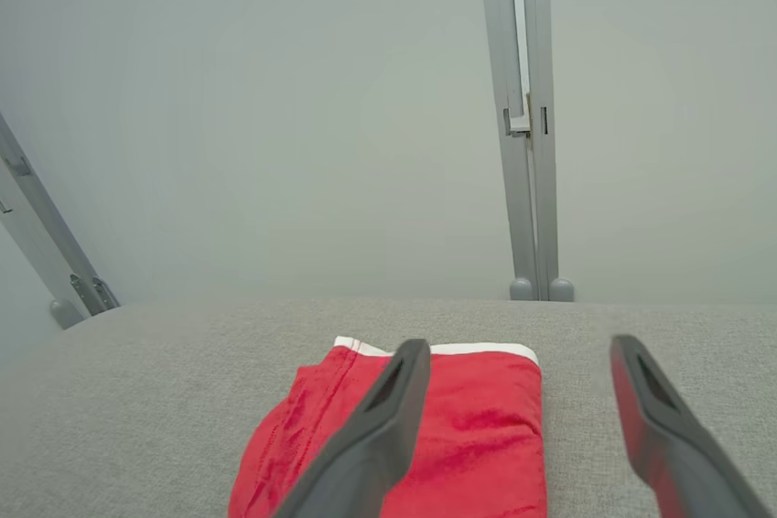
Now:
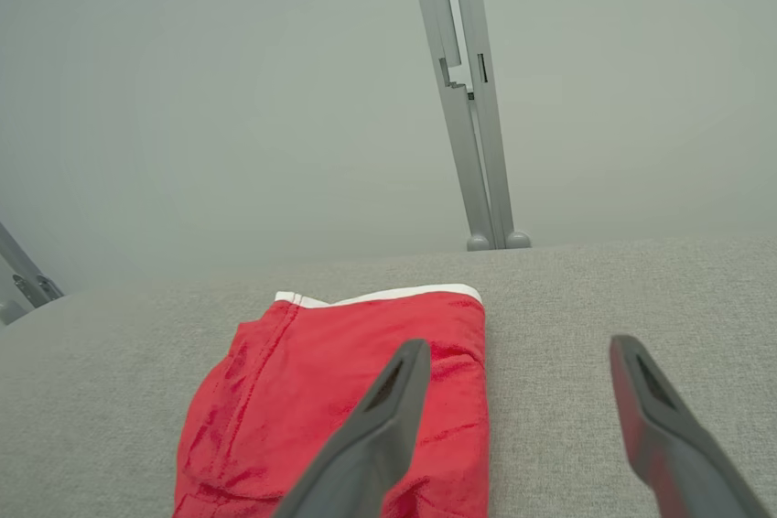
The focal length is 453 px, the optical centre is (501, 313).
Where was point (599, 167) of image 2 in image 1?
[651, 222]
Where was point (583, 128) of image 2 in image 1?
[638, 183]
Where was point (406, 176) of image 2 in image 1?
[457, 215]
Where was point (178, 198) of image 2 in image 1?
[235, 217]
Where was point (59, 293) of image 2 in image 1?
[113, 299]
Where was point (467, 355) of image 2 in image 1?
[526, 426]
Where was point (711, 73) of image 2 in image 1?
[774, 139]
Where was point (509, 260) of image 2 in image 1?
[561, 315]
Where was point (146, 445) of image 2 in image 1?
[193, 480]
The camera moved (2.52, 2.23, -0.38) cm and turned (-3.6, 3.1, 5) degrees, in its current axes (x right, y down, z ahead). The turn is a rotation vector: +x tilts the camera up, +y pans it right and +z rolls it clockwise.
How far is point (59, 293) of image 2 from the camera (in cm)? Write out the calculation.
Match in image 1: (113, 299)
Lens distortion: too large to triangulate
Estimated depth: about 99.4 cm
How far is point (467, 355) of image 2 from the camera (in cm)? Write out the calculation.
Match in image 1: (526, 426)
Lens distortion: small
Corrected for the turn = (526, 426) rotated by (3.6, -3.1, -5) degrees = (510, 395)
Shift in x = 510 - 467 = 43 px
Pixels from centre = 510 - 501 = 9 px
Depth = (focal length * move right - pixels from centre * move ahead) / shift = (453 * 2.52 - 9 * (-0.38)) / 43 = (1141.56 - (-3.42)) / 43 = 1144.98 / 43 = 26.6 cm
